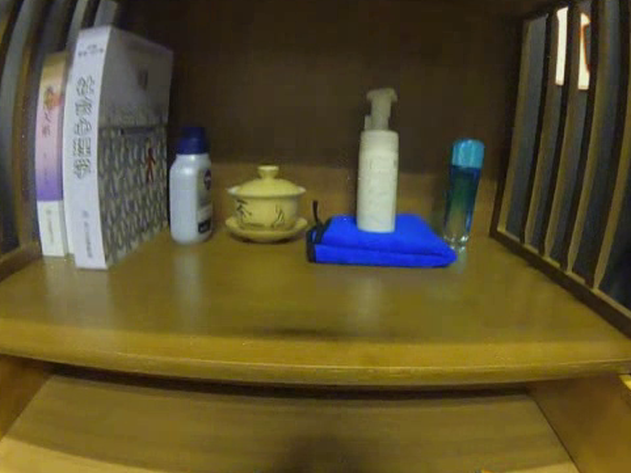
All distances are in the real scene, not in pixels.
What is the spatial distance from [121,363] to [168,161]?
1.140 ft

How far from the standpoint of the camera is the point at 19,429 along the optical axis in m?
0.266

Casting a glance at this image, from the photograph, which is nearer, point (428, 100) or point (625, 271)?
point (625, 271)

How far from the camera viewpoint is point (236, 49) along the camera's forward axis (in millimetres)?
493

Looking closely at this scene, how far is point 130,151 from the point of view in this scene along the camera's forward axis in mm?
389

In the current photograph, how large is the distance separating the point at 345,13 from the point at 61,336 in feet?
1.652

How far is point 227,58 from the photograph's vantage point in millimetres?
496

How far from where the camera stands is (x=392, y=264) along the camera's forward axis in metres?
0.386

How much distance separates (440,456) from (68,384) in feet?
1.127

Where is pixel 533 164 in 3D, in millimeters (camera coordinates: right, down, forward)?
(242, -103, 441)

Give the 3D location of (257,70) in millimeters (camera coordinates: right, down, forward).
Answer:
(-77, -242, 501)

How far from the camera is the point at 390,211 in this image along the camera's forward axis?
466 mm

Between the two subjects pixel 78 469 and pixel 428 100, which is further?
pixel 428 100

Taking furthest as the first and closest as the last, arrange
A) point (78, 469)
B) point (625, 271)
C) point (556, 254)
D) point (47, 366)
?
point (556, 254), point (47, 366), point (625, 271), point (78, 469)

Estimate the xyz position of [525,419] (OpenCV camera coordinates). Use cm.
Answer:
(18.5, 18.3, 31.4)

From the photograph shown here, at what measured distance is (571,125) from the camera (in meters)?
0.359

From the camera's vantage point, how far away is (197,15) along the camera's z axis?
1.565ft

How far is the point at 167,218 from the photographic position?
0.500 metres

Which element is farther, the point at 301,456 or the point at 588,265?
the point at 588,265

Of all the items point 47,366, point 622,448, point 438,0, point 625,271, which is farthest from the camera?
point 438,0

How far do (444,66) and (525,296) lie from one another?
1.168 ft

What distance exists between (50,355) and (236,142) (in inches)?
15.03

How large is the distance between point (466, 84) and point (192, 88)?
34.5 cm
